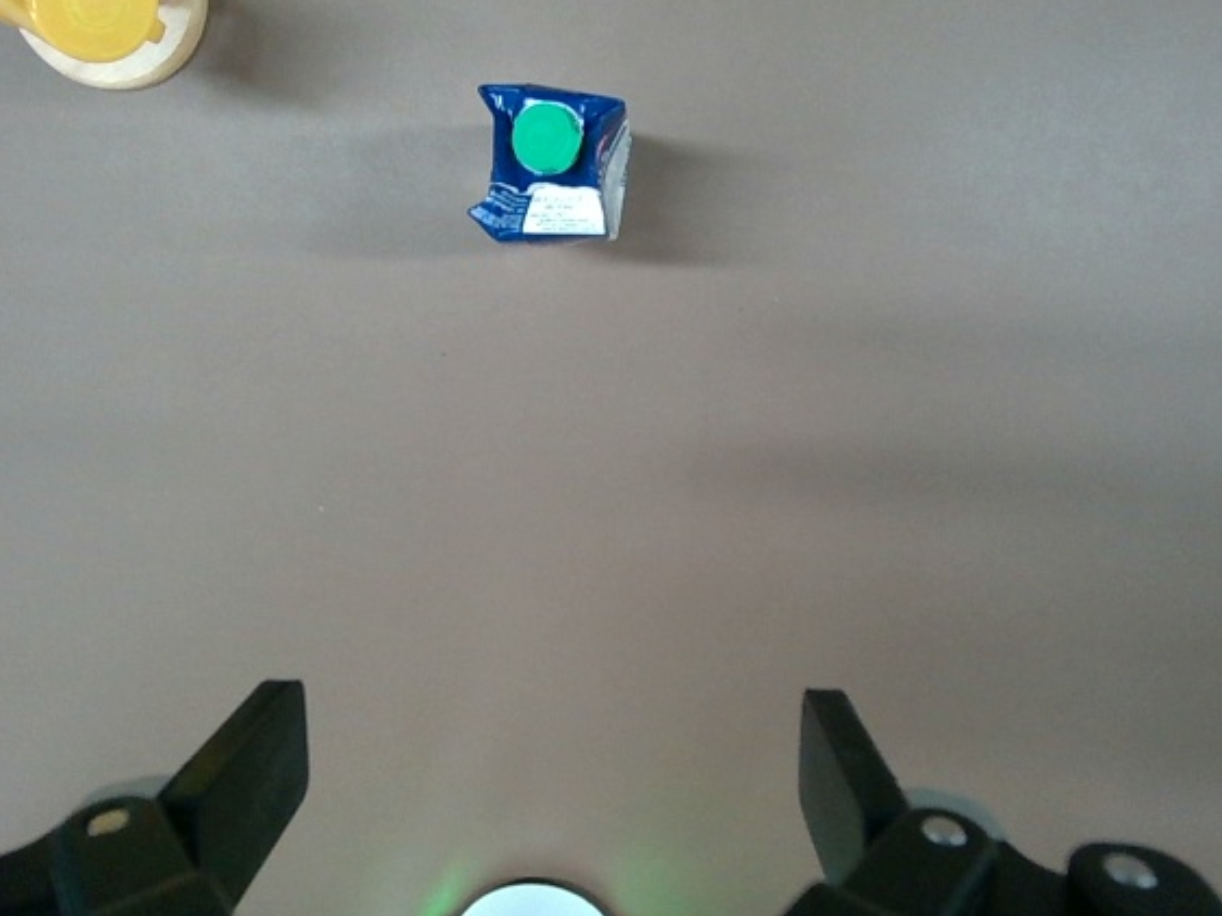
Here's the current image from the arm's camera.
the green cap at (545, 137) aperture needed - 3.1 cm
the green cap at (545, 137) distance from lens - 37.9 cm
